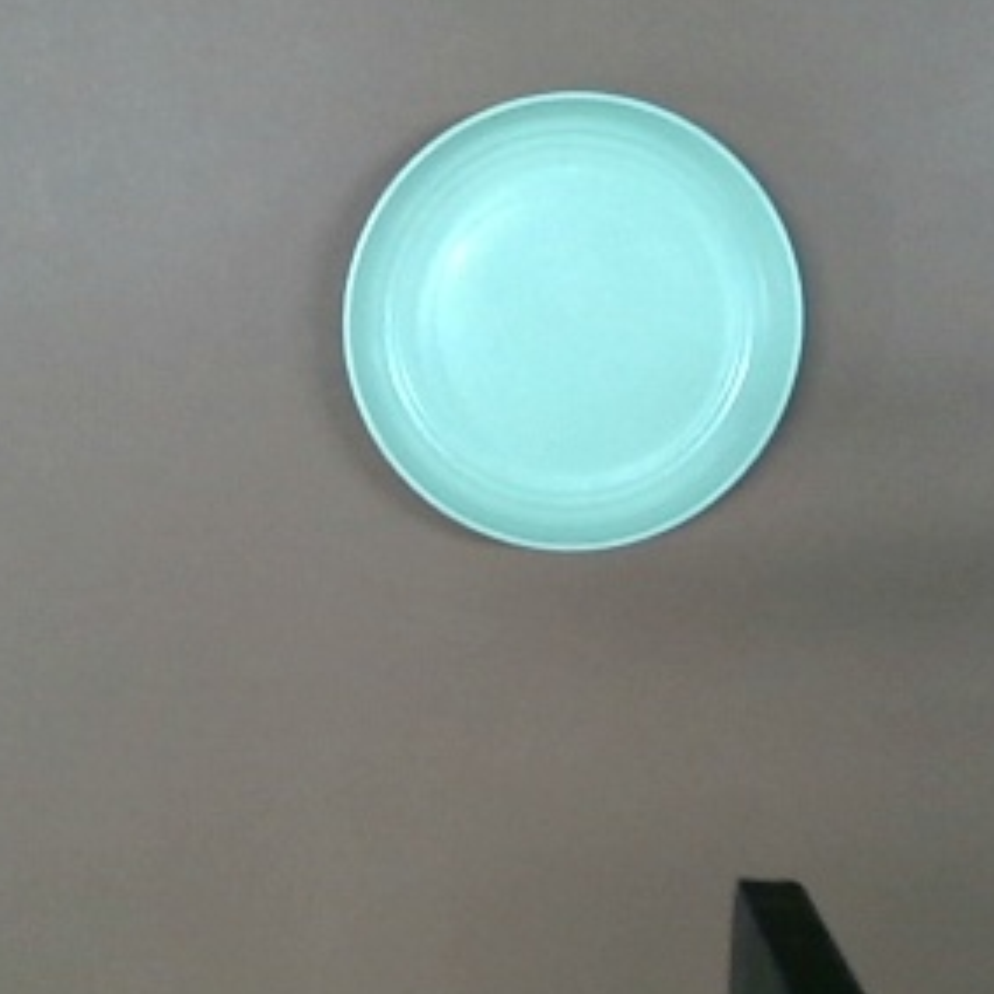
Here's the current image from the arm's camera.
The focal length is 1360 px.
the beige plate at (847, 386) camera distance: not in this picture
depth at the green plate at (572, 323): 61 centimeters
